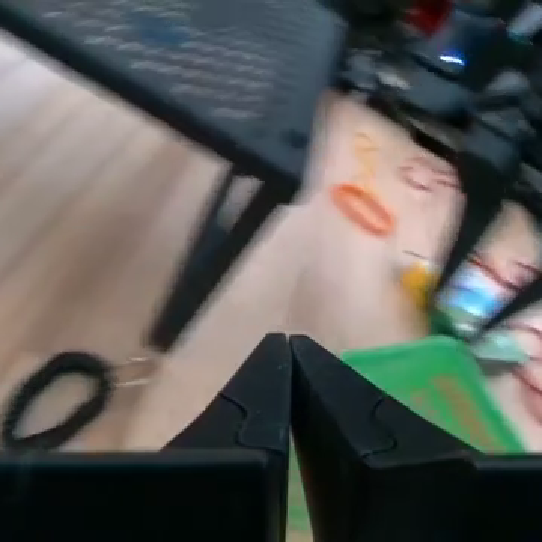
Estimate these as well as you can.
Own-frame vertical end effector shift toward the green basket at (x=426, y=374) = Down
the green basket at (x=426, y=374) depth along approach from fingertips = 0.158 m
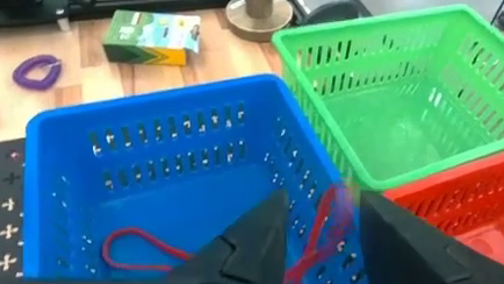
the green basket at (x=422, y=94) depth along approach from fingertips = 0.184 m
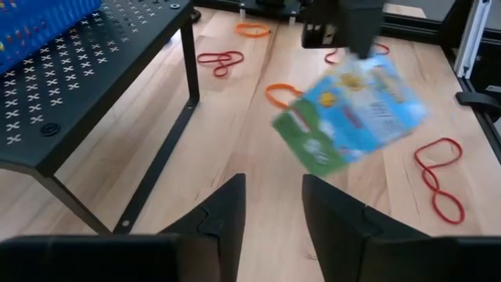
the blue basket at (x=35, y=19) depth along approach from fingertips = 0.099 m
